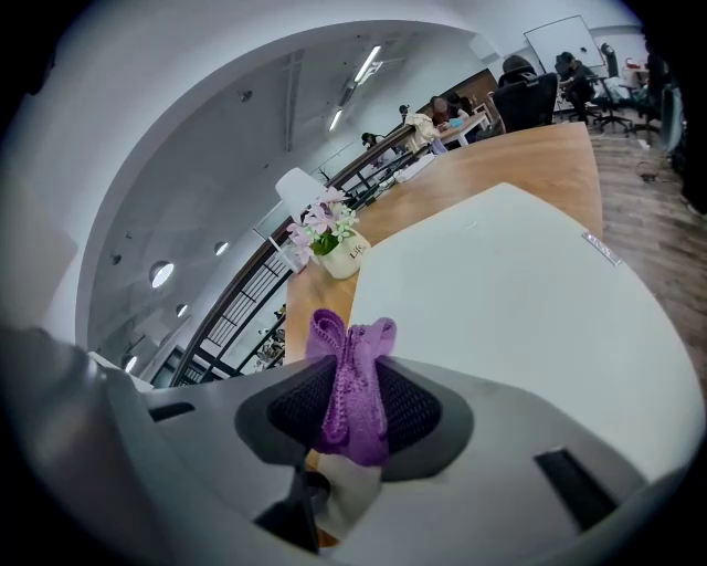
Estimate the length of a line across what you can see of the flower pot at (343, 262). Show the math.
Real size ≈ 12.2 cm
Edge pixels: (328, 270), (368, 242)
Size in pixels = √((368 − 328)² + (270 − 242)²) = 49 px
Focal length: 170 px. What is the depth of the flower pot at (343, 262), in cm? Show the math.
Distance from the camera = focal length × real size ÷ size in pixels = 170 × 12.2 ÷ 49 = 42.3 cm
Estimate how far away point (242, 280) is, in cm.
90.2
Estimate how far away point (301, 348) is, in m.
0.334
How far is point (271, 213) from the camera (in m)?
5.304
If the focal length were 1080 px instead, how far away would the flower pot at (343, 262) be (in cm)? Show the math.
Distance from the camera = focal length × real size ÷ size in pixels = 1080 × 12.2 ÷ 49 = 268.9 cm
